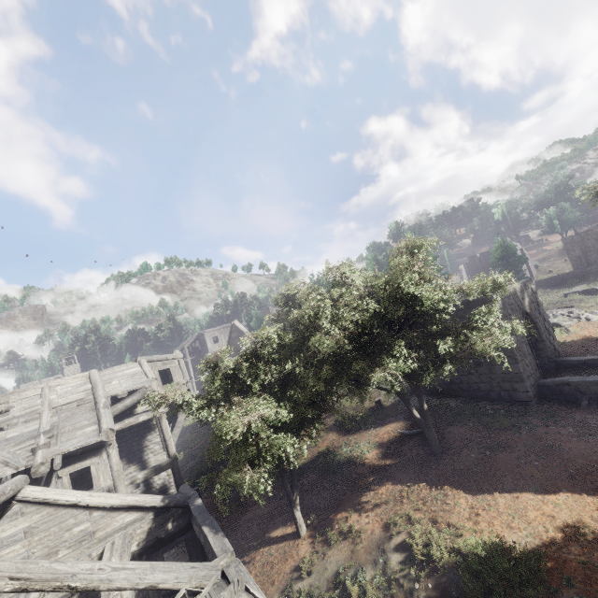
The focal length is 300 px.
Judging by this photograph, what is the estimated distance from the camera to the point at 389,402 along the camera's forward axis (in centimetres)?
1891

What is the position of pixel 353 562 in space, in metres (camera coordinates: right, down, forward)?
(1.65, 7.96, 9.05)

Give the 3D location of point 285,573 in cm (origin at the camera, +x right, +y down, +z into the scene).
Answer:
(-45, 916, 998)

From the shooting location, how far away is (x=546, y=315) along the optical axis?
55.8 ft

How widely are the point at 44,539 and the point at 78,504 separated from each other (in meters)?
1.08

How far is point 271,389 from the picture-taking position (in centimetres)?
1135

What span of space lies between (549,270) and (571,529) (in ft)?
167

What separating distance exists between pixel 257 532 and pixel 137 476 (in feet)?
22.3

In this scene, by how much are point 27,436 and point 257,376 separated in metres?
10.3

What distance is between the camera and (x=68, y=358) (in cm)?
7494

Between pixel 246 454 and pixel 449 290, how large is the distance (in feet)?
27.9

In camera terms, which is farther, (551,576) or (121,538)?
(121,538)

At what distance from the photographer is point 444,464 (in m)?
10.8

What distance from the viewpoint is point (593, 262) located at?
3628cm

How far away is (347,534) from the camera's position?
33.0 feet

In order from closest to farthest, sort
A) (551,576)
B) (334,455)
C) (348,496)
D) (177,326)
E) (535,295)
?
(551,576) < (348,496) < (334,455) < (535,295) < (177,326)

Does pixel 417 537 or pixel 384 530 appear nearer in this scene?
pixel 417 537

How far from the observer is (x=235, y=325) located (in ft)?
95.1

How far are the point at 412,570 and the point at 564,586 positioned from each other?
3.21m

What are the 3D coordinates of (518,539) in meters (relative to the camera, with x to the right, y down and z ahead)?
(5.44, 5.98, 7.43)

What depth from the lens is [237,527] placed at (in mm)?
13750

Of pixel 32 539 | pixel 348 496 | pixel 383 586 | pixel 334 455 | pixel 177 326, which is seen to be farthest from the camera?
pixel 177 326
